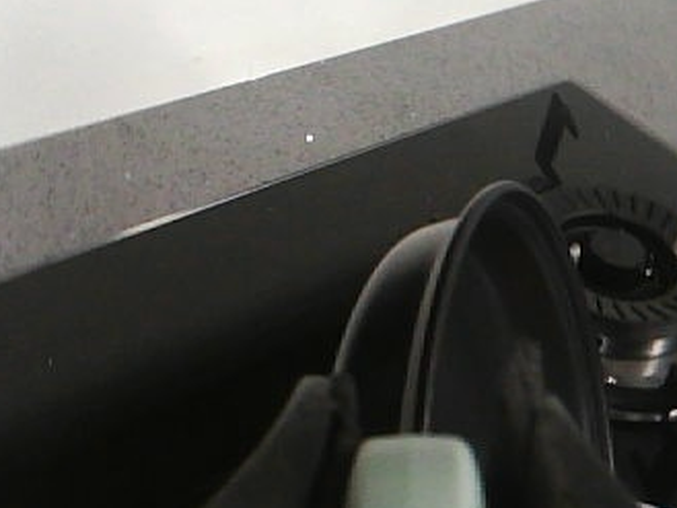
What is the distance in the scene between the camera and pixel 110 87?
60.2 cm

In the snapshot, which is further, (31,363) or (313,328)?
(313,328)

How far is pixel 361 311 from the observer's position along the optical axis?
0.161m

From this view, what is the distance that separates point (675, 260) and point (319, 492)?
473mm

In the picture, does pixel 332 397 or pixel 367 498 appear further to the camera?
pixel 332 397

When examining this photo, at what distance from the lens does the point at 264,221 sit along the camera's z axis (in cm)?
57.7

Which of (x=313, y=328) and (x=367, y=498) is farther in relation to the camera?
(x=313, y=328)

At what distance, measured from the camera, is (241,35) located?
2.081ft

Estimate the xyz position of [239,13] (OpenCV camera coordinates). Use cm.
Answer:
(-6.0, -14.7, 62.3)

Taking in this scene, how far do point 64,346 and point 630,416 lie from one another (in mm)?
269

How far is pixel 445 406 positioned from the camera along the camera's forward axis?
0.198 metres

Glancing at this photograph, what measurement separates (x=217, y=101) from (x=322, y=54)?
0.080 m

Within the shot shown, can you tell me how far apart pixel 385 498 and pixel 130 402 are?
0.391 meters

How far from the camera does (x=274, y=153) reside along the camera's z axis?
2.056 ft

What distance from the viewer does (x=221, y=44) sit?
0.630 m

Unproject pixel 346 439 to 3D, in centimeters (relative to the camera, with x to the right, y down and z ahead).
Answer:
(0.1, 2.0, 11.1)

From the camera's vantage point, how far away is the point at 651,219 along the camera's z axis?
1.818 ft

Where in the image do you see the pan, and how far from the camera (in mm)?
[499,315], 227 mm
